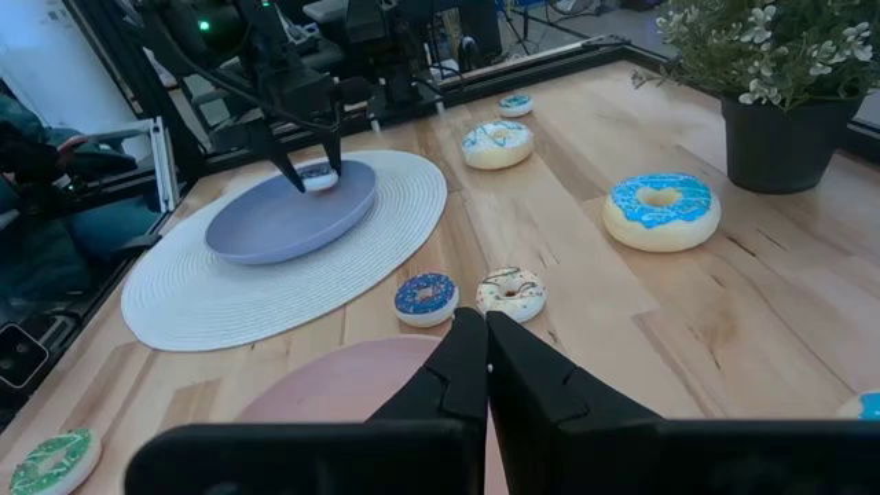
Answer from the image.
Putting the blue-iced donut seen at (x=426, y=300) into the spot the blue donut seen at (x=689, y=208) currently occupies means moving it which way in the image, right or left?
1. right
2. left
1.
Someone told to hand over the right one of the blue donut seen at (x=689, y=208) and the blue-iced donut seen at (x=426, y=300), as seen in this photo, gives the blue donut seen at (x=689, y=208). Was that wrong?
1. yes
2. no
2.
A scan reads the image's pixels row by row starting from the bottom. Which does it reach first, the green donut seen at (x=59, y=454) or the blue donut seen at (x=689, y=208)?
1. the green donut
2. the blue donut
1.
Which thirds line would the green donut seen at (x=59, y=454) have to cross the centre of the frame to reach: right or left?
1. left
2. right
2.
